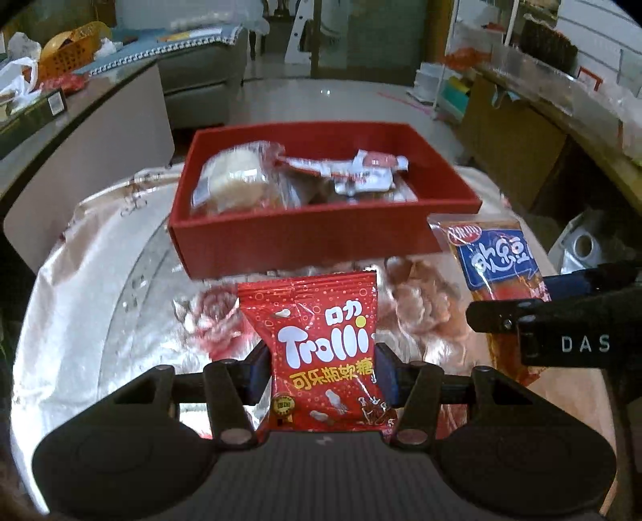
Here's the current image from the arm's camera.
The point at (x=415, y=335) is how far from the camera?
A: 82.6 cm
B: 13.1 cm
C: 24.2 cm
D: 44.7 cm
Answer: C: 24.2 cm
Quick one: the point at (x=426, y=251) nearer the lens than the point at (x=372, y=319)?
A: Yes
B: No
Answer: B: No
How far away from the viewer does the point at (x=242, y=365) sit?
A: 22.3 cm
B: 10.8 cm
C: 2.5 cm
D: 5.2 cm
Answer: B: 10.8 cm
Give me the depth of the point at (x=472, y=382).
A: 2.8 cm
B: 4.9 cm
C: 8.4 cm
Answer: C: 8.4 cm
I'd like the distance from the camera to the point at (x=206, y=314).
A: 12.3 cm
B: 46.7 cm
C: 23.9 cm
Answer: C: 23.9 cm
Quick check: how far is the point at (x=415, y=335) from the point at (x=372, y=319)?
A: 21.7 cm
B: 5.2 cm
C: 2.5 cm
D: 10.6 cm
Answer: D: 10.6 cm
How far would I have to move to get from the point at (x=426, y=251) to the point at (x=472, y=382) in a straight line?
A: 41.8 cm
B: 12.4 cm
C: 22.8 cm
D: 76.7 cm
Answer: C: 22.8 cm
